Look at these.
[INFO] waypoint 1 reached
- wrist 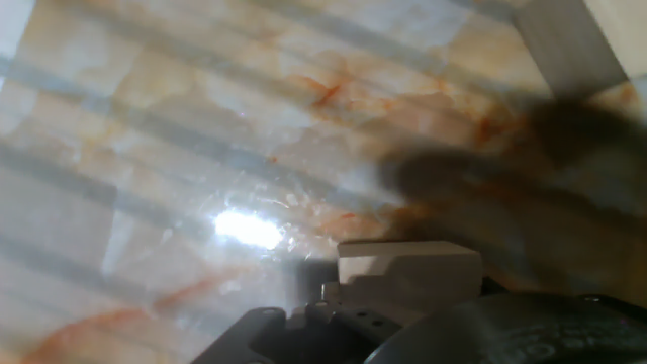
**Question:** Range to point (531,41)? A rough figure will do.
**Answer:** around 0.26m

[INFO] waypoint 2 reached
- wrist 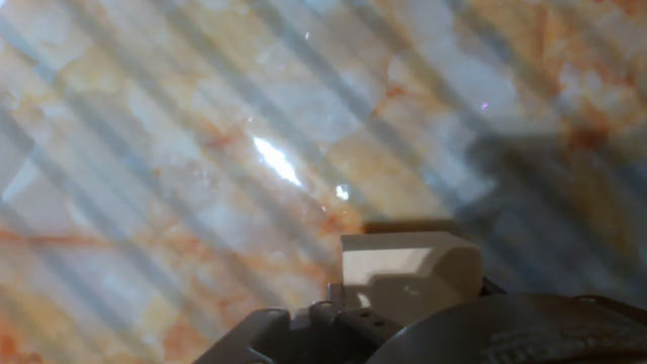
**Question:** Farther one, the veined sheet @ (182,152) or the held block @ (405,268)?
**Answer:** the veined sheet

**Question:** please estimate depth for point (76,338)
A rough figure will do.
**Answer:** around 0.32m

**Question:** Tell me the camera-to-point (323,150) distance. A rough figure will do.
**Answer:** around 0.30m

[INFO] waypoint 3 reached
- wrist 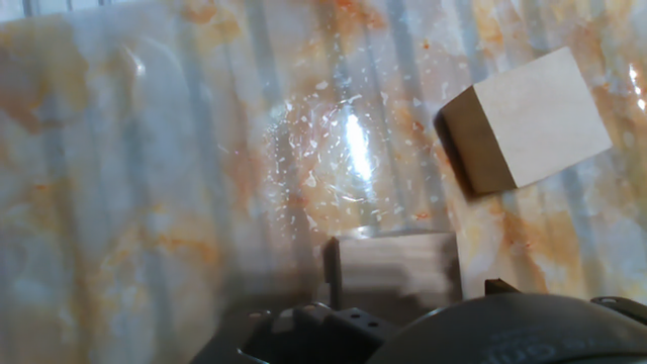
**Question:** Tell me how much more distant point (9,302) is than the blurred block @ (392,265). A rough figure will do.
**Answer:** around 0.04m

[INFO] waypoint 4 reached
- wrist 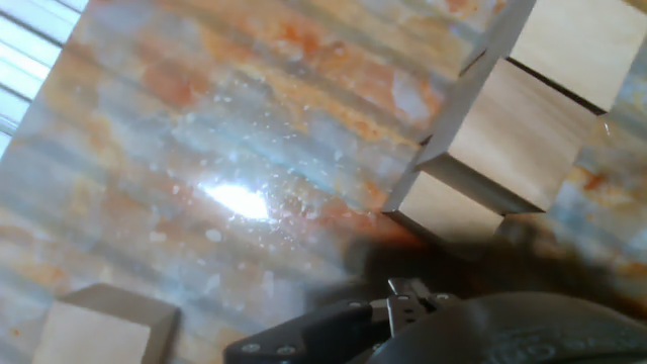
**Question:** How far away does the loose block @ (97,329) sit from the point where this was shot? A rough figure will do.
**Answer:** around 0.26m

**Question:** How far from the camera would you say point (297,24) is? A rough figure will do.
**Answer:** around 0.35m

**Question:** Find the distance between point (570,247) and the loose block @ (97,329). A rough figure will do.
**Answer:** around 0.33m

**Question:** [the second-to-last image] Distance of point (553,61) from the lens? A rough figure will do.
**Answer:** around 0.24m

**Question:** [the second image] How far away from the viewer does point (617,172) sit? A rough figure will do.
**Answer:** around 0.29m

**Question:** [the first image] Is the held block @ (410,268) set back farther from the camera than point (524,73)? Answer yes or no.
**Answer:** no

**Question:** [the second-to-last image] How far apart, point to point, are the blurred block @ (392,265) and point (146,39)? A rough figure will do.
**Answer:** around 0.21m

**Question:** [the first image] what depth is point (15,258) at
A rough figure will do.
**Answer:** around 0.25m

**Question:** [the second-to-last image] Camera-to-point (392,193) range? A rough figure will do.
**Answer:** around 0.29m

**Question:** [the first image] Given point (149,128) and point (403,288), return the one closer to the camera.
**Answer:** point (403,288)

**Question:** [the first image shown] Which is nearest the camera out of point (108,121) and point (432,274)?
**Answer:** point (432,274)

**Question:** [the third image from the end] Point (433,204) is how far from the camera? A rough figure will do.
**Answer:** around 0.30m

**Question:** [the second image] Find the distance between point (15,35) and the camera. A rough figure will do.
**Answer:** around 0.31m

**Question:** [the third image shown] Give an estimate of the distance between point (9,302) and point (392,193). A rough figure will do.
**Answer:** around 0.24m

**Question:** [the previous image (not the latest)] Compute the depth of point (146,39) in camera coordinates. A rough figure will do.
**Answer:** around 0.29m

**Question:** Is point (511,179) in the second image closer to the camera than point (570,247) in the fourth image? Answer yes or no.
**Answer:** yes

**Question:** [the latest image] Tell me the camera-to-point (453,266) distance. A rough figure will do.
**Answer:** around 0.35m

